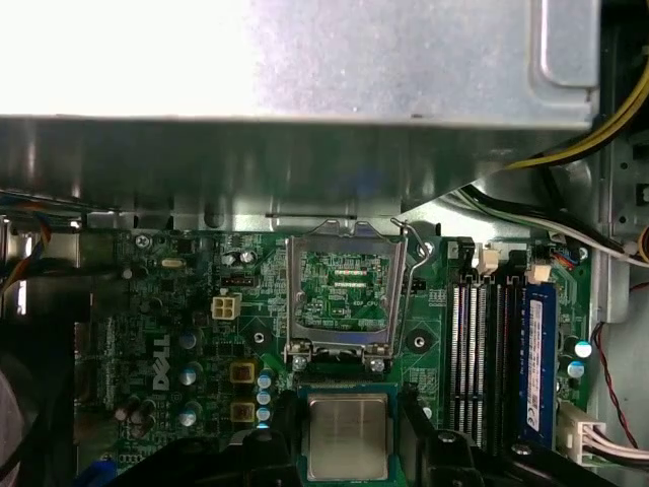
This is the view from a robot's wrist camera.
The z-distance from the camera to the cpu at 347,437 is 0.147 m.
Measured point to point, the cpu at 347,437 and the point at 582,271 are 0.133 m apart.
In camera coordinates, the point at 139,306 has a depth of 0.190 m.
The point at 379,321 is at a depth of 0.188 m.
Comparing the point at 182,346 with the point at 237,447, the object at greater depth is the point at 182,346.
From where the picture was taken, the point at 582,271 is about 0.187 m away.
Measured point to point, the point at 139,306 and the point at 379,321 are 0.114 m apart.
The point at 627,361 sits 0.203 m from the camera.
